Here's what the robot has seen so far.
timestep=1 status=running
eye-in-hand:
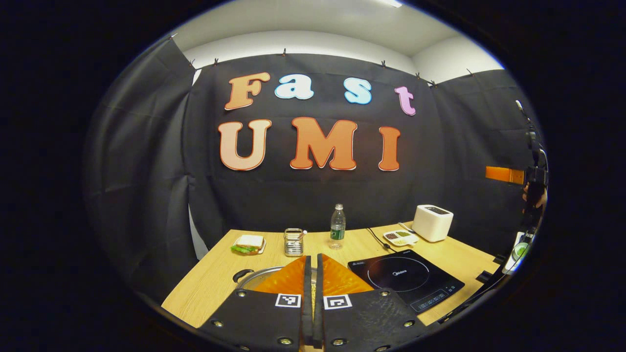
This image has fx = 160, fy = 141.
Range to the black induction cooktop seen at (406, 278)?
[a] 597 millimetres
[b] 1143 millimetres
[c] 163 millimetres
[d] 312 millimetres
[d] 312 millimetres
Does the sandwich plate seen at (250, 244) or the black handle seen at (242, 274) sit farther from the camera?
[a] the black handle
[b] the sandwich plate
[b] the sandwich plate
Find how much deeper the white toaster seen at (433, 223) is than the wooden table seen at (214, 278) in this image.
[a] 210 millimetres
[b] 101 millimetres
[a] 210 millimetres
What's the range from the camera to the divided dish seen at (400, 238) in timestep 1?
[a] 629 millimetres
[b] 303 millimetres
[a] 629 millimetres
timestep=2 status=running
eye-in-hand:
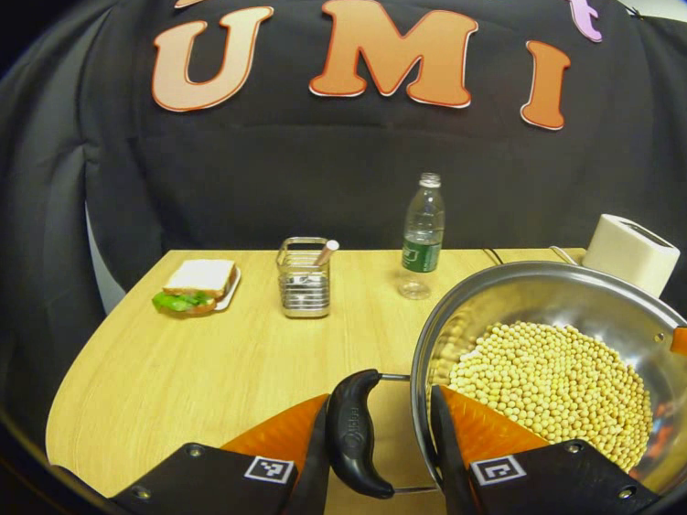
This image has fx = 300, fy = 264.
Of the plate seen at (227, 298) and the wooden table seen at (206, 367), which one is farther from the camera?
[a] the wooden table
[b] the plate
[b] the plate
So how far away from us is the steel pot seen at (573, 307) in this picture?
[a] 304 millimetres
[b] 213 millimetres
[b] 213 millimetres
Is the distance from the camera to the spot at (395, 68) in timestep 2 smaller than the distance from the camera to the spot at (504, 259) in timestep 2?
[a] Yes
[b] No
[a] Yes
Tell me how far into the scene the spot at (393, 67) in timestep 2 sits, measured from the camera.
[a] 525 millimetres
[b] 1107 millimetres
[a] 525 millimetres
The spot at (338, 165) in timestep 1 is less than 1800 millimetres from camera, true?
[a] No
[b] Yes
[b] Yes
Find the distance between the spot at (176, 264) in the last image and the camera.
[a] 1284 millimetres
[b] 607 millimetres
[b] 607 millimetres
